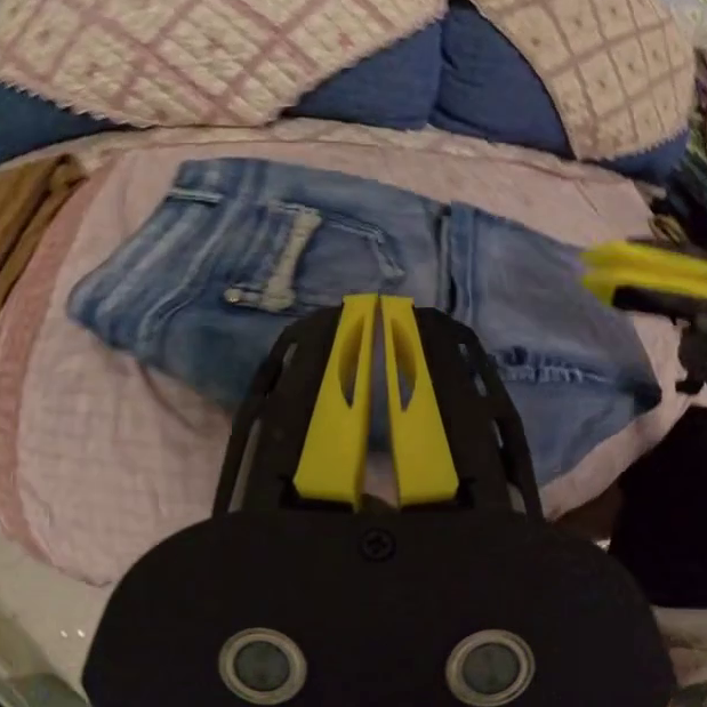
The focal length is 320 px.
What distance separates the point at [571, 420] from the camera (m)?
Somewhere near 0.357 metres.
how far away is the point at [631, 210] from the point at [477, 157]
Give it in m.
My estimate is 0.571 metres.
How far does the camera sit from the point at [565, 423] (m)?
Roughly 0.355 metres.
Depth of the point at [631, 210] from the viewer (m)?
Somewhere near 0.698 metres.
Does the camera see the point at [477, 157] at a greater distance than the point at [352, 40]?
Yep.
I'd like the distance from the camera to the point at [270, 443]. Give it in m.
Estimated at 0.076 metres.
